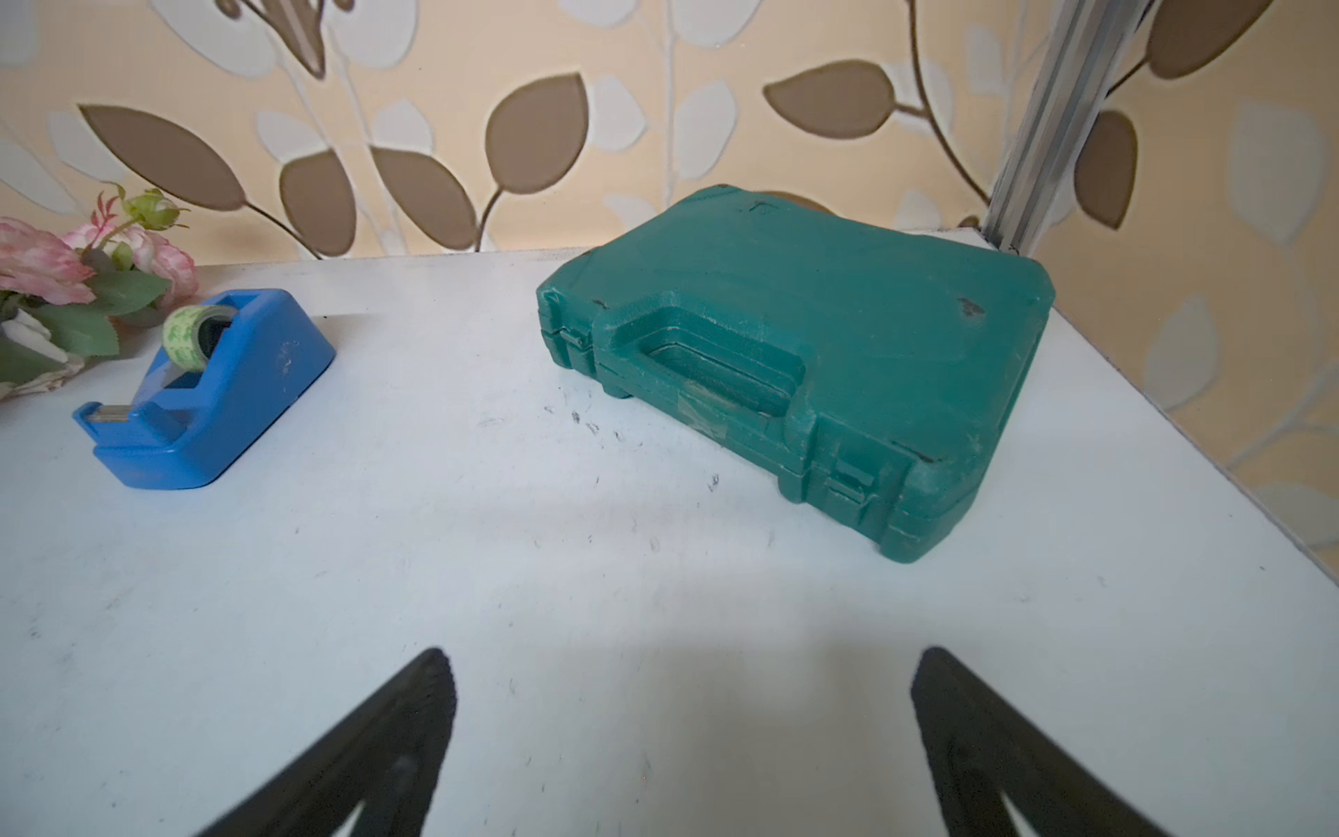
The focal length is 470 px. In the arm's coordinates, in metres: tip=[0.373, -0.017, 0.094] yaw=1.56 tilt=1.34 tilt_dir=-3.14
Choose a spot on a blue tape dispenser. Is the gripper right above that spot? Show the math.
Blue tape dispenser: at (244, 353)
Where the gripper would land: (697, 799)
Offset right in the picture ≈ -0.256 m
Offset up in the picture ≈ 0.181 m
Picture right, in the arm's axes = (cos(yaw), sin(yaw)) = (cos(1.56), sin(1.56)) = (0.011, 1.000)
Picture up, in the arm's axes = (-sin(yaw), cos(yaw)) = (-1.000, 0.011)
Move = offset right · picture right + offset up · picture up = -0.256 · (0.011, 1.000) + 0.181 · (-1.000, 0.011) = (-0.184, -0.254) m
New position = tip + move = (0.373, -0.017) + (-0.184, -0.254) = (0.189, -0.271) m
Length of the move = √((-0.184)² + (-0.254)²) = 0.314 m
Lined up (within 0.02 m)? 0.314 ≥ 0.02, so no
